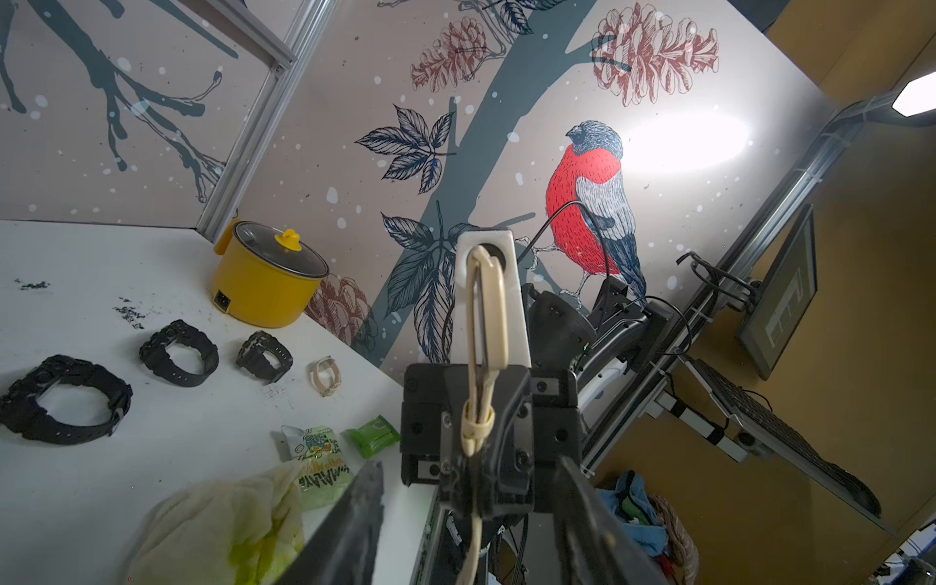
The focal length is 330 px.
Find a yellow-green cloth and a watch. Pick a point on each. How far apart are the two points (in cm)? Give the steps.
Yellow-green cloth: pixel (225, 531), depth ≈ 26.1 cm
Watch: pixel (177, 332), depth ≈ 41.4 cm
Gap in the image plane ≈ 21.5 cm
Depth gap = 41.4 - 26.1 = 15.3 cm
Total distance = √(gap in the image plane² + depth gap²) = √(21.5² + 15.3²) = 26.4 cm
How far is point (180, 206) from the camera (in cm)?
71.3
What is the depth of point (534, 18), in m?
0.63
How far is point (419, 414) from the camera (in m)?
0.19
